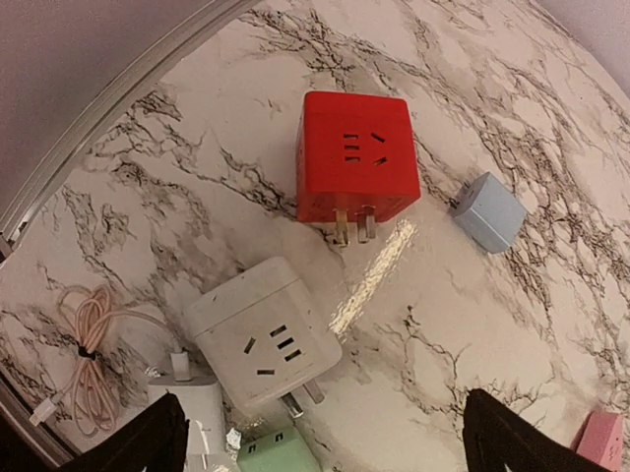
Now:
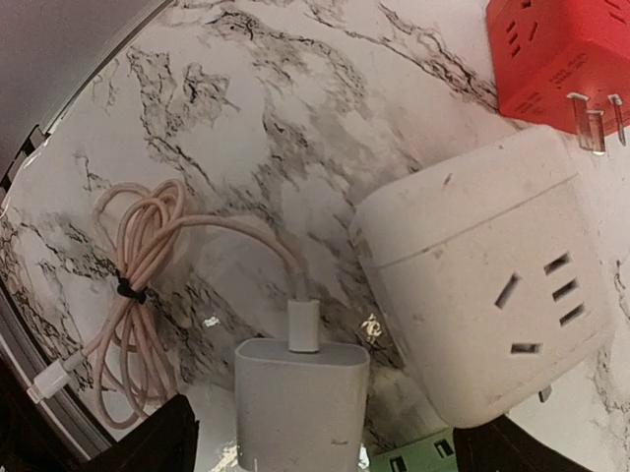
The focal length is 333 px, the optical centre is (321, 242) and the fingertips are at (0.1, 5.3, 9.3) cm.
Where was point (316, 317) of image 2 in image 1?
[187, 361]
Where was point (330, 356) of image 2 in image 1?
[196, 382]
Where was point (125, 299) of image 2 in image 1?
[84, 359]
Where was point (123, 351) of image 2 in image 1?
[85, 391]
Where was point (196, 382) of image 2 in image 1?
[130, 406]
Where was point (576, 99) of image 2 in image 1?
[338, 212]
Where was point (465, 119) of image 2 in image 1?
[274, 230]
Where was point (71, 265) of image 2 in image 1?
[44, 338]
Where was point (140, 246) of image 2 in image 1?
[89, 327]
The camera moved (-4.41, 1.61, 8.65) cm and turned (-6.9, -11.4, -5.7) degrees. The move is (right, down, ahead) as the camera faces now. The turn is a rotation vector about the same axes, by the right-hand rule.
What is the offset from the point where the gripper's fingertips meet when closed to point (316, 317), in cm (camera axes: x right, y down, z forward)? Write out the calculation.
In image 1: (187, 361)
Lens distortion: too large to triangulate
Depth ≈ 10.3 cm
Right of the camera = (x − centre x) × depth / focal length = (316 − 321) × 10.3 / 333 = -0.2 cm
Down from the camera = (y − centre y) × depth / focal length = (317 − 242) × 10.3 / 333 = 2.3 cm
From the fingertips = (right, down, depth) − fingertips = (-0.2, 2.3, 10.3) − (0.1, 5.3, 9.3) = (-0.3, -3.0, 1.0) cm
If I closed now, would that point be between the fingertips? no
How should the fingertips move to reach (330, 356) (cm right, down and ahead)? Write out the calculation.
In image 1: (196, 382)
Lens distortion: too large to triangulate
Depth ≈ 9.9 cm
Right of the camera = (x − centre x) × depth / focal length = (330 − 321) × 9.9 / 333 = 0.3 cm
Down from the camera = (y − centre y) × depth / focal length = (356 − 242) × 9.9 / 333 = 3.4 cm
From the fingertips = (right, down, depth) − fingertips = (0.3, 3.4, 9.9) − (0.1, 5.3, 9.3) = (0.2, -1.9, 0.6) cm
If I closed now, would that point be between the fingertips? maybe
